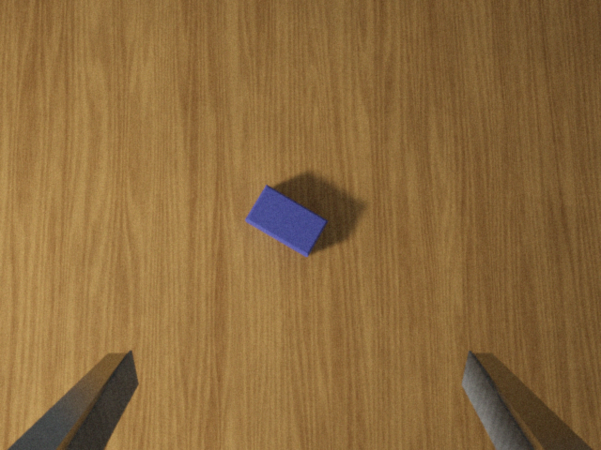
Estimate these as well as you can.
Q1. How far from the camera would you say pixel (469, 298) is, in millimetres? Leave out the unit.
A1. 246

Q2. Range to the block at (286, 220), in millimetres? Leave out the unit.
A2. 225

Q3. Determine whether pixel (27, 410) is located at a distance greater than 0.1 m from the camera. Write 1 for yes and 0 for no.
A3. 1

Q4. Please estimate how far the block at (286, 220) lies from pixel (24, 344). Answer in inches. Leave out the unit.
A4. 6.8

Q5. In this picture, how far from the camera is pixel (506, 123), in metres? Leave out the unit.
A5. 0.261

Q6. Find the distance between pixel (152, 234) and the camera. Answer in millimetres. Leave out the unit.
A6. 232

